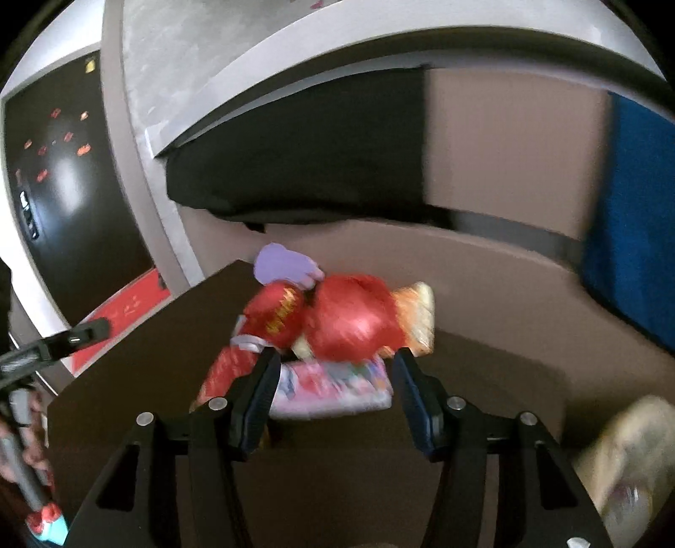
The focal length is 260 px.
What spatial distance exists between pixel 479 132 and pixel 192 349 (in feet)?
1.34

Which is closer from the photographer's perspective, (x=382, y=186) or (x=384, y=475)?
(x=384, y=475)

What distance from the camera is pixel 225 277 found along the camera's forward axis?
46.9 cm

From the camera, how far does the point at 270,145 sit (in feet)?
0.93

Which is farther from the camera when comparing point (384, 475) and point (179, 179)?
point (179, 179)

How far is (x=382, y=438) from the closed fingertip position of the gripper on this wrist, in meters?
0.12

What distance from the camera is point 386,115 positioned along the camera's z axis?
188 mm

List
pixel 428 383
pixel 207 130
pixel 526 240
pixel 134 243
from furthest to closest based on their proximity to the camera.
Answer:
pixel 134 243 > pixel 207 130 > pixel 526 240 > pixel 428 383

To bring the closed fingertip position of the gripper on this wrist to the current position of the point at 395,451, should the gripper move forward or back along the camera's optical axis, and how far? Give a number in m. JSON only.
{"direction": "forward", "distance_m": 0.052}

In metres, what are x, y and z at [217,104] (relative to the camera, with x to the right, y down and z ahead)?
(-0.177, -0.273, 0.290)

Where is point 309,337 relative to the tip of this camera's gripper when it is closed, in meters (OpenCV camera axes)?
(-0.024, 0.011, 0.103)

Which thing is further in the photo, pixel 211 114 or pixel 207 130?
pixel 207 130

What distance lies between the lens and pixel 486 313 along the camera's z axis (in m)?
0.24

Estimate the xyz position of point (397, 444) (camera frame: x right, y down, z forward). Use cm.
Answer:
(5.3, 13.5, 18.7)

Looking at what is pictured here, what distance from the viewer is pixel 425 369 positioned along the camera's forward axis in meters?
0.25

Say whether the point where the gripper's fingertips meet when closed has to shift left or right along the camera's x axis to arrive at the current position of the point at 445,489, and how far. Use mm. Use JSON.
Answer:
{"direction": "right", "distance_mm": 25}

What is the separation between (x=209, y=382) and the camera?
0.19 meters

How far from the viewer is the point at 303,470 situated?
0.18 m

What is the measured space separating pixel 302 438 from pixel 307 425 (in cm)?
1.4

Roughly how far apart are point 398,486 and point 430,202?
0.816ft

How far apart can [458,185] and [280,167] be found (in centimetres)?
20.7

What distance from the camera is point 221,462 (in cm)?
5.0

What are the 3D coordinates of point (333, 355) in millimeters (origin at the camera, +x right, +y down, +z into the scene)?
(-2, 61, 221)

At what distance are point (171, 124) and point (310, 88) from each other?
41.2 cm

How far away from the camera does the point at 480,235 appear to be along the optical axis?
0.22m

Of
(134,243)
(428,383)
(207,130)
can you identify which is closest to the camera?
(428,383)

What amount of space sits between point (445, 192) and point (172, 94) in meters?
0.88
